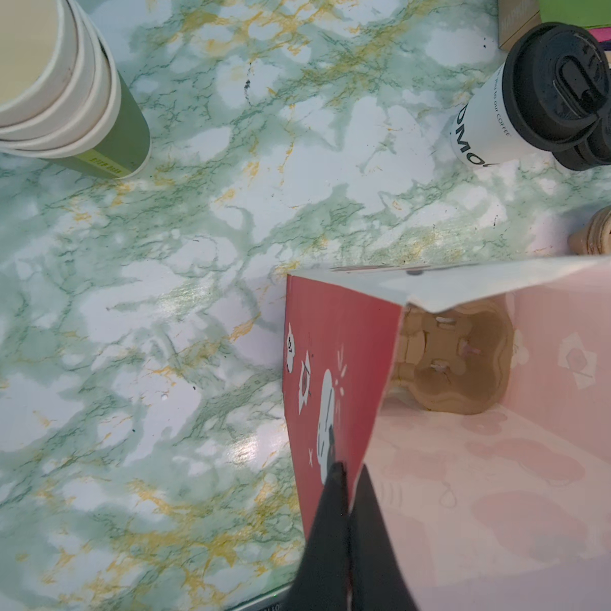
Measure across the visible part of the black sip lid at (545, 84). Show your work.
Real size ≈ 8.0 cm
Opposite edges: (502, 75), (607, 98)
Size in the image = sqrt((607 - 502)^2 + (98 - 75)^2) = 107 px
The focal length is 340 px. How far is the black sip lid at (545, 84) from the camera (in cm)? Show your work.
Distance = focal length * real size / size in the image = 340 * 8.0 / 107 = 25.4 cm
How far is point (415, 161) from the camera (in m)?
0.359
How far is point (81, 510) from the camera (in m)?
0.301
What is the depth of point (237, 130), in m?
0.318
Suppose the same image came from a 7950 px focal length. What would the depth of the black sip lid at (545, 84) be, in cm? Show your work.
Distance = focal length * real size / size in the image = 7950 * 8.0 / 107 = 594.4 cm
